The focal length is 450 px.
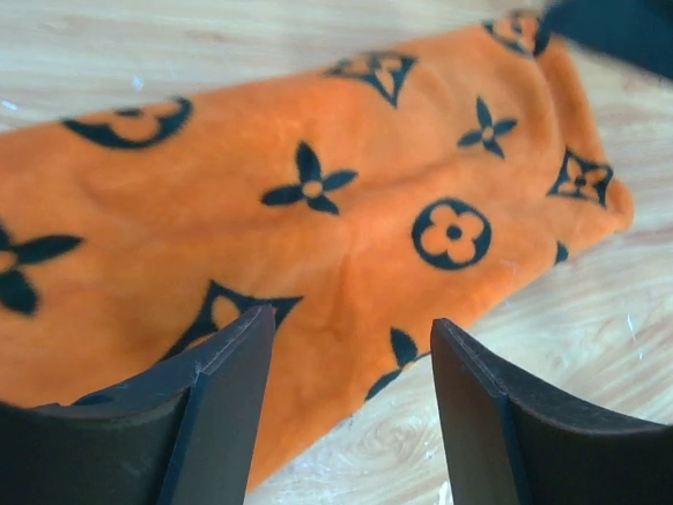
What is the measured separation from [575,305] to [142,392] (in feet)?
1.280

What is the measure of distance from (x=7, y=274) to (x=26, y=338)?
0.027 metres

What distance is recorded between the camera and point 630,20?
166 millimetres

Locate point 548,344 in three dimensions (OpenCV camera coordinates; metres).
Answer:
(0.174, 0.076, 0.360)

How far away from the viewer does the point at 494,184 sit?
0.327 m

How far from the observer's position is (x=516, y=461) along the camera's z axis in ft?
0.224

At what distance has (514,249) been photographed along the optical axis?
0.309 m

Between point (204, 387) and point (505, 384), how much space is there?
0.058 meters

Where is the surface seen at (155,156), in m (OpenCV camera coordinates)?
(-0.087, -0.046, 0.222)

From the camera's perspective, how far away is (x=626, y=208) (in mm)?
358

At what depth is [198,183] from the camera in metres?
0.228

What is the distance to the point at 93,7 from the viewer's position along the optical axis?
267mm

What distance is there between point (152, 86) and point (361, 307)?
179 millimetres

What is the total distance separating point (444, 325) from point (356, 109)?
0.185 metres

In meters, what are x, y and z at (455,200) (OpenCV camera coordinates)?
(0.081, -0.035, 0.306)

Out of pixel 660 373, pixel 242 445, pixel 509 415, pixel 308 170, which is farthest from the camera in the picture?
pixel 660 373

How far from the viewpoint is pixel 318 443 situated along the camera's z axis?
0.264 meters

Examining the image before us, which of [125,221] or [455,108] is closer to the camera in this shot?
[125,221]

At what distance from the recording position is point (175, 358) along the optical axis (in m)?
0.099

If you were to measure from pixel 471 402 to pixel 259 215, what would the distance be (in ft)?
0.565

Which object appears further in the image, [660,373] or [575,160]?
[660,373]

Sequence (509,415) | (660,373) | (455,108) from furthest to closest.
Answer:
(660,373), (455,108), (509,415)
